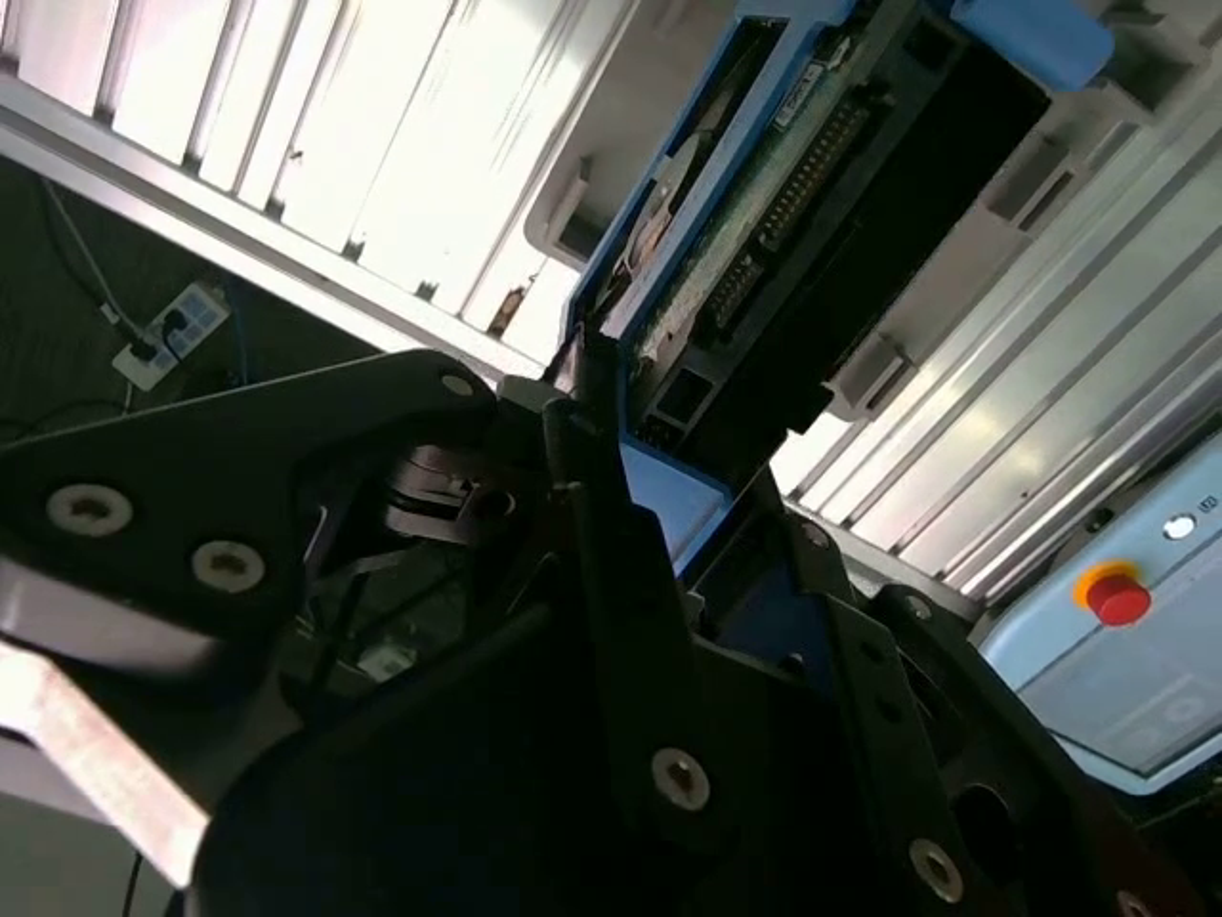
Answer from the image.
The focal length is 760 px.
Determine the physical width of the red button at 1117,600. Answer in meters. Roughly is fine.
0.03
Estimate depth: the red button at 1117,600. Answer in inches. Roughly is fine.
16
